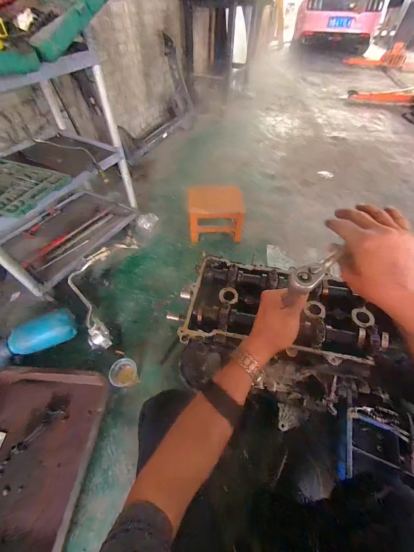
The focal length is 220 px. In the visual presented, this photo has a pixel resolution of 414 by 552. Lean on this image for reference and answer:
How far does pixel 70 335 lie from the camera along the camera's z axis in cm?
85.4

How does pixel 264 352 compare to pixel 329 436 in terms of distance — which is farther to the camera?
pixel 329 436

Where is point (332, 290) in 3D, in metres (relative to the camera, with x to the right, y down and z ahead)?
(0.254, 0.030, 0.436)

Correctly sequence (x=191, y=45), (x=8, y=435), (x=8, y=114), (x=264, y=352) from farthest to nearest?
1. (x=191, y=45)
2. (x=8, y=114)
3. (x=8, y=435)
4. (x=264, y=352)

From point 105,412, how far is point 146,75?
7.500ft

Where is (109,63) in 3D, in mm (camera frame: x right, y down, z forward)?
(-638, -1390, 1405)

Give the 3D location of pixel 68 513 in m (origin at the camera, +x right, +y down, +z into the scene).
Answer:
(-0.352, 0.602, 0.546)

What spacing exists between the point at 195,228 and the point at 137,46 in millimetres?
1517

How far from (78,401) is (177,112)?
2.219 metres

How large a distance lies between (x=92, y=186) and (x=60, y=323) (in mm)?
953

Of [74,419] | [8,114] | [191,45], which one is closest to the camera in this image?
[74,419]

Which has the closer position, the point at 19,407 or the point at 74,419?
the point at 19,407

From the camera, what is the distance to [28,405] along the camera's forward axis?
2.277 feet

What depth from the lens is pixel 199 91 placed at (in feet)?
6.883

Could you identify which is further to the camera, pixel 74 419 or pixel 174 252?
pixel 174 252

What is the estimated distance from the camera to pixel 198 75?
2.037 metres

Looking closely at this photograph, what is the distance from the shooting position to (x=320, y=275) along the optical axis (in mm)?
249

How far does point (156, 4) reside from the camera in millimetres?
1560

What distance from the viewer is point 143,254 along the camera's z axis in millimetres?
1144

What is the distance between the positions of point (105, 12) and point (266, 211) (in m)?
1.532

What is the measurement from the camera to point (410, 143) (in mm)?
1738

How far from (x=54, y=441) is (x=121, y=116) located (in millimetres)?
1951

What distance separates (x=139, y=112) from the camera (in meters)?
1.699
